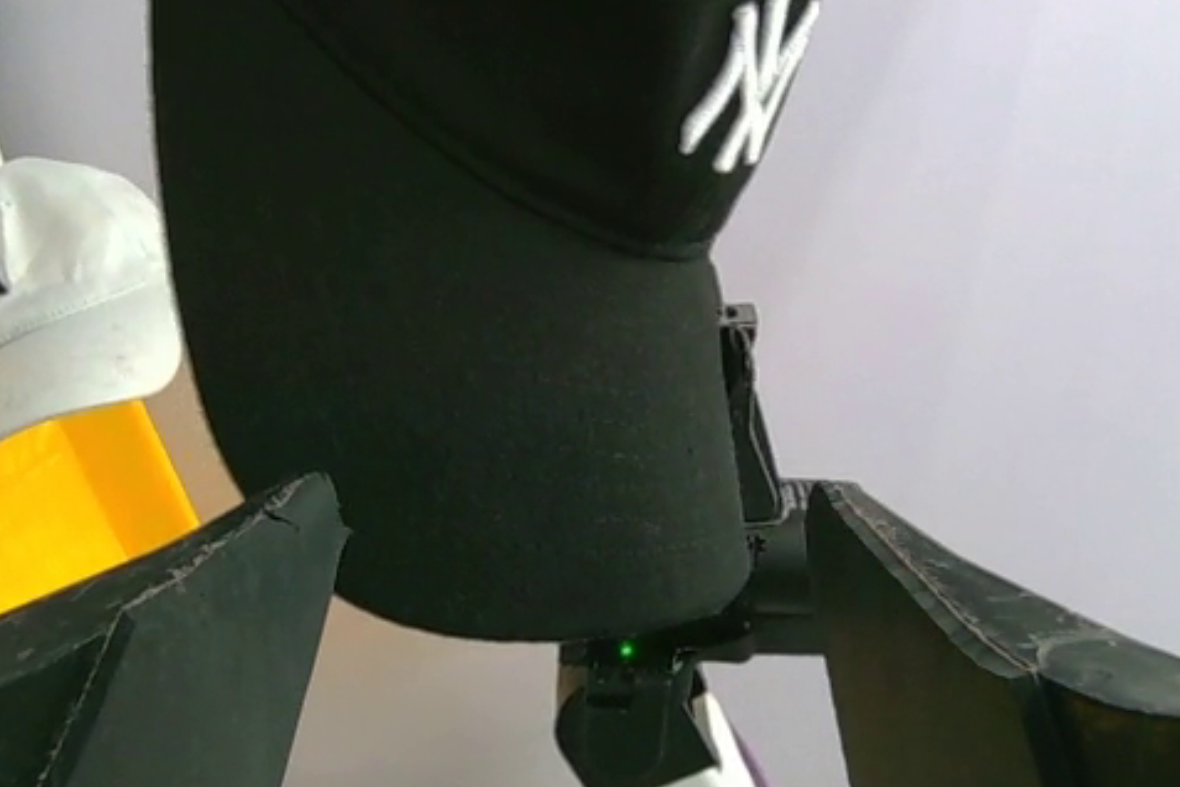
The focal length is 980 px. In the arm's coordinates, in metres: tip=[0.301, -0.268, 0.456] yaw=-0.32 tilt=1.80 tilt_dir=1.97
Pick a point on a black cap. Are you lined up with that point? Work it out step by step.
Black cap: pixel (481, 35)
Where the gripper would land, going straight down: (450, 540)
Error right in the picture ~ -0.071 m (as if seen from straight overhead; perspective puts the point's pixel right of the landing spot)
Error up in the picture ~ 0.006 m
Picture right, in the arm's axes = (cos(yaw), sin(yaw)) = (cos(-0.32), sin(-0.32)) = (0.949, -0.315)
Picture up, in the arm's axes = (-sin(yaw), cos(yaw)) = (0.315, 0.949)
Move = error right * picture right + error up * picture up = -0.071 * (0.949, -0.315) + 0.006 * (0.315, 0.949) = (-0.065, 0.028) m
New position = tip + move = (0.301, -0.268) + (-0.065, 0.028) = (0.236, -0.240) m
Length of the move = sqrt((-0.065)**2 + 0.028**2) = 0.071 m
Lined up (within 0.02 m)? 0.071 >= 0.02, so no
